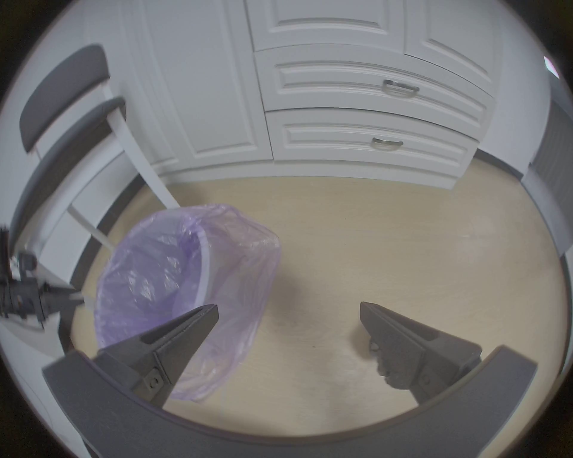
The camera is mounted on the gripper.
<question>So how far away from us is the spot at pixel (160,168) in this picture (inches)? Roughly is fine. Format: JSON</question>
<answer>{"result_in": 25}</answer>
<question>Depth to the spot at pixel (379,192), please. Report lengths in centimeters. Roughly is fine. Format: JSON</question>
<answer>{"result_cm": 50}</answer>
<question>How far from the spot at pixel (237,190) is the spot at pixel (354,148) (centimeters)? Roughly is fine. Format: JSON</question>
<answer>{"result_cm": 47}</answer>
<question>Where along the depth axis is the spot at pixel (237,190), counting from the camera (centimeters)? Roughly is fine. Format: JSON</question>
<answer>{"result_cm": 61}</answer>
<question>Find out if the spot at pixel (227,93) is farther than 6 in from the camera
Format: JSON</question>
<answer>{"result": true}</answer>
